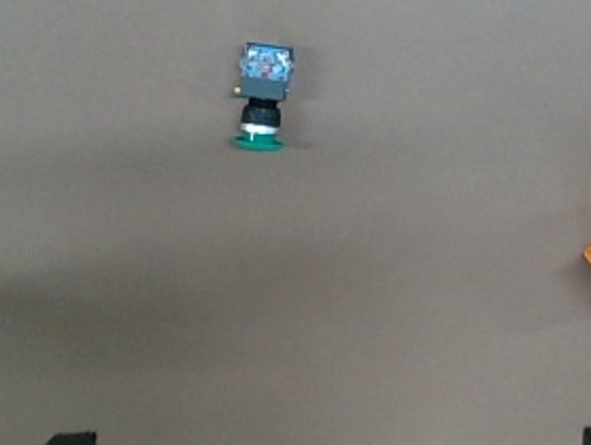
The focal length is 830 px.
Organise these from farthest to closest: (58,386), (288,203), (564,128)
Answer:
(58,386), (288,203), (564,128)

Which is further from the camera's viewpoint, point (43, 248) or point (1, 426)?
point (1, 426)

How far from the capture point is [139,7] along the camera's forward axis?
63.1 centimetres

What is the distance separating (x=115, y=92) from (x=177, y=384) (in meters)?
0.243

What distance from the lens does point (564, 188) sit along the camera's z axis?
0.625 m

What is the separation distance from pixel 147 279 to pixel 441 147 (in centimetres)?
25.8

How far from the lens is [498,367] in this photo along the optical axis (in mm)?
670

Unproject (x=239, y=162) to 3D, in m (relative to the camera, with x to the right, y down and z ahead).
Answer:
(-0.042, -0.047, 0.652)

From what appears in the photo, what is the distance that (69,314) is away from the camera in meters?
0.701

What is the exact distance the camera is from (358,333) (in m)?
0.676

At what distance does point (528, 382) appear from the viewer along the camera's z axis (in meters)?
0.670

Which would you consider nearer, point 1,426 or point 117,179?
point 117,179

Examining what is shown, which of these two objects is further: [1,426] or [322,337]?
[1,426]

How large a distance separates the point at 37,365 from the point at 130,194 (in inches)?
6.54

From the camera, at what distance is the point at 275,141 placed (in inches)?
24.62

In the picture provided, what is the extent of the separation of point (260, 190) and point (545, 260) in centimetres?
23.2

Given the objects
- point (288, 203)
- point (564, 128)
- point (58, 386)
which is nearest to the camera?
point (564, 128)

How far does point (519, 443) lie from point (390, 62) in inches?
13.10

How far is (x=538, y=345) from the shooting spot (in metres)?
0.661

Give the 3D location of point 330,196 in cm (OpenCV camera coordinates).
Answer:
(2.9, -2.1, 65.0)

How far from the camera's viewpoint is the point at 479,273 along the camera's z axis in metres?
0.652

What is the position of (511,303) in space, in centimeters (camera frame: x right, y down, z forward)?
(17.4, 6.5, 65.5)

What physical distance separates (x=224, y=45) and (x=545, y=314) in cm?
33.1
